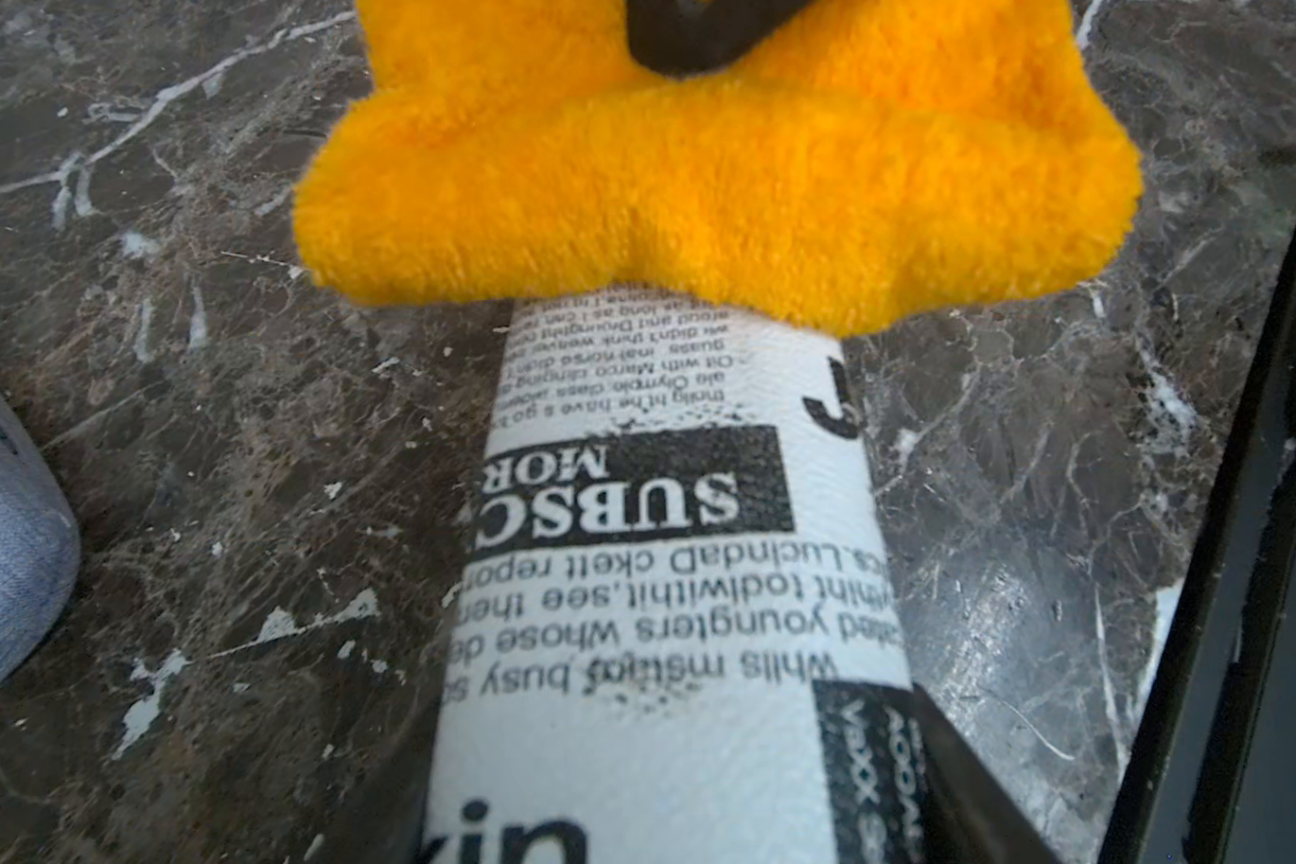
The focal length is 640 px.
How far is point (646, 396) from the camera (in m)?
0.093
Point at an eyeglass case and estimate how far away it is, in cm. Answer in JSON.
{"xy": [660, 578], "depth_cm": 7.8}
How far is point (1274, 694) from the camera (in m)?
0.178
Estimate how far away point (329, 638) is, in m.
0.175
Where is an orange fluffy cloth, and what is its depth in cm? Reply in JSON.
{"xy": [709, 185], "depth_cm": 9.7}
